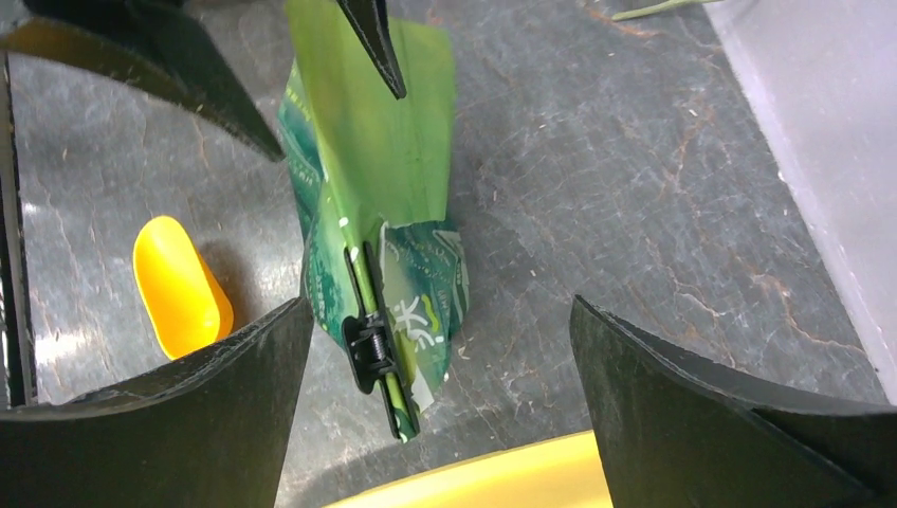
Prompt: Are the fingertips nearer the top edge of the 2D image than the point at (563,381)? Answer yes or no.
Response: Yes.

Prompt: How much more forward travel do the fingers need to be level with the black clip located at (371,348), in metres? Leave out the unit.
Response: 0.020

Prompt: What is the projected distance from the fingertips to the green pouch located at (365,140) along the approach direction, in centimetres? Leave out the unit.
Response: 11.7

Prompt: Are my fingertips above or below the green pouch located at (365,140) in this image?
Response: Below.

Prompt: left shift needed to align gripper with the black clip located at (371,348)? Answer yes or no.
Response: Yes.

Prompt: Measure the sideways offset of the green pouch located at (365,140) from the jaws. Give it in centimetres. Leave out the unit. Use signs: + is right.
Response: -3.9

